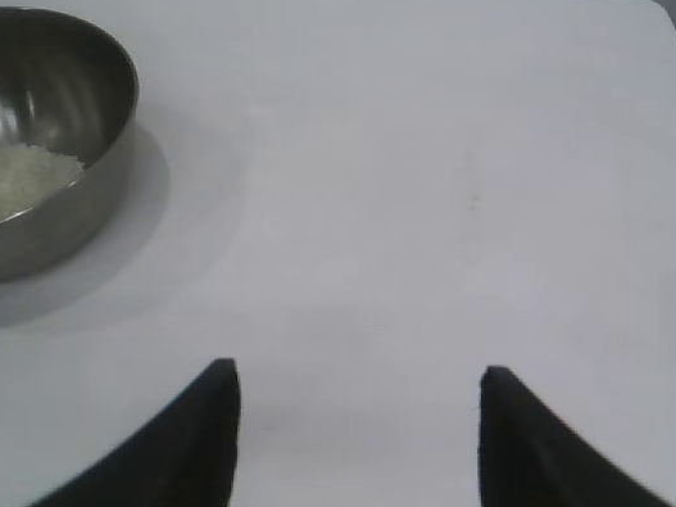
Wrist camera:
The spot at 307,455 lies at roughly 347 millimeters from the camera.
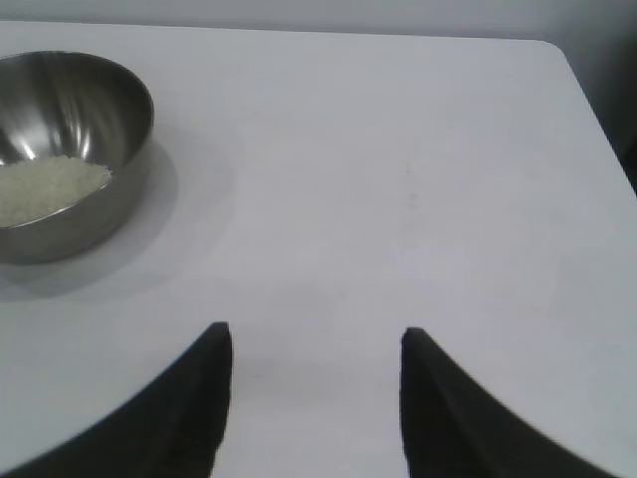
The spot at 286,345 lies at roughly 368 millimeters from the camera.
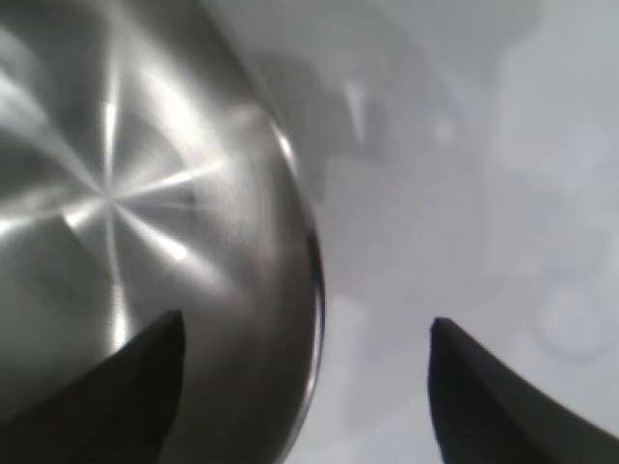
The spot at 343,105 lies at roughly 233 millimeters from the camera.
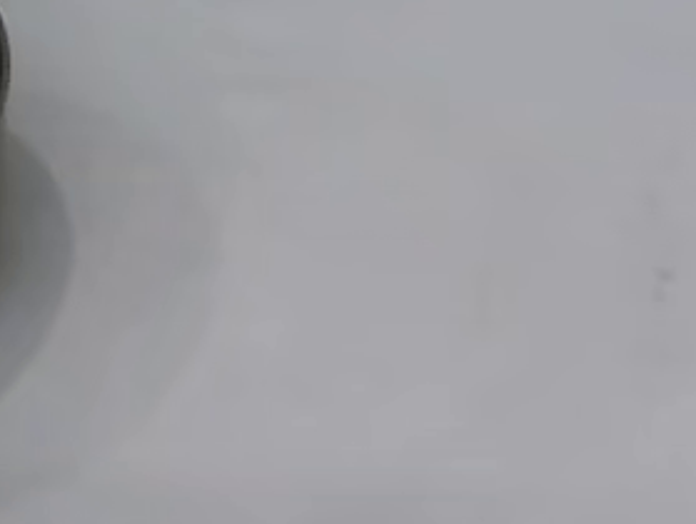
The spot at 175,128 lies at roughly 525 millimeters from the camera.
